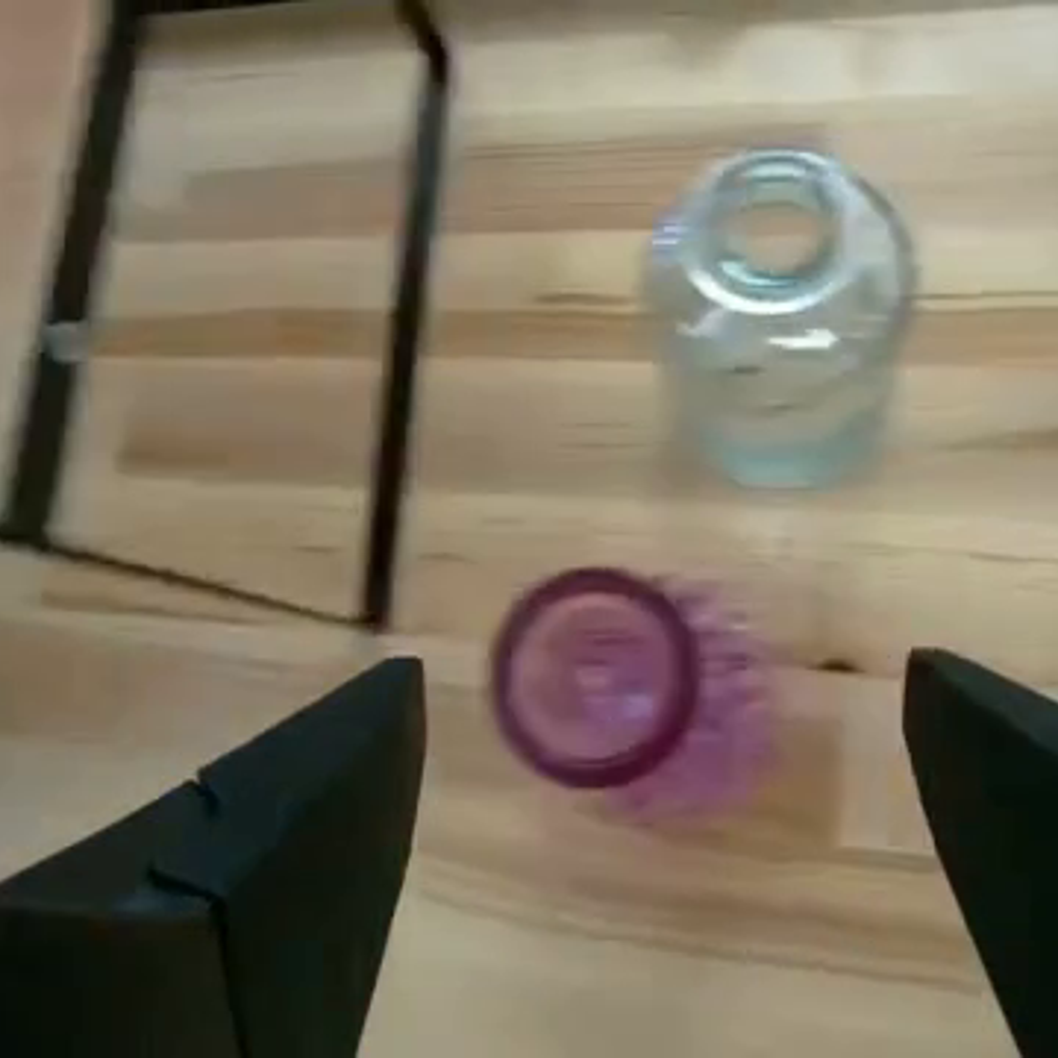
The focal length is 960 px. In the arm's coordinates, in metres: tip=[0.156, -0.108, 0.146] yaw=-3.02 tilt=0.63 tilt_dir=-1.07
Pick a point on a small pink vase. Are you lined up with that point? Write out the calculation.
Small pink vase: pixel (618, 683)
Going straight down, the gripper lands at: (732, 711)
Error right in the image ≈ -0.019 m
Error up in the image ≈ 0.004 m
Image right, in the arm's axes = (cos(yaw), sin(yaw)) = (cos(-3.02), sin(-3.02)) = (-0.993, -0.121)
Image up, in the arm's axes = (-sin(yaw), cos(yaw)) = (0.121, -0.993)
Move = error right × image right + error up × image up = -0.019 × (-0.993, -0.121) + 0.004 × (0.121, -0.993) = (0.019, -0.002) m
Goal = tip + move = (0.156, -0.108) + (0.019, -0.002) = (0.175, -0.110) m
Length of the move = √(0.019² + (-0.002)²) = 0.019 m
Lined up (within 0.02 m)? 0.019 < 0.02, so yes
